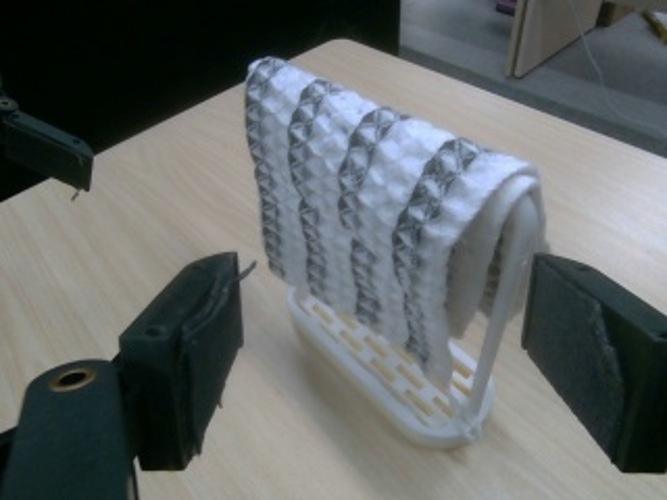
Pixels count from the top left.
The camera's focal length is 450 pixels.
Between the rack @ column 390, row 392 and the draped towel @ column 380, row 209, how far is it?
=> 5.9 in
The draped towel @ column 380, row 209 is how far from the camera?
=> 6.6 in
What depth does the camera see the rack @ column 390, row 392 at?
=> 10.9 in
